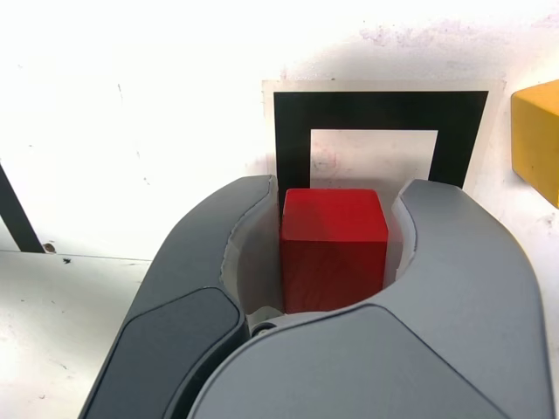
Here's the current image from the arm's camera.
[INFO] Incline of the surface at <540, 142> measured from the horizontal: 89 degrees
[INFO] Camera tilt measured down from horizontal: 58 degrees
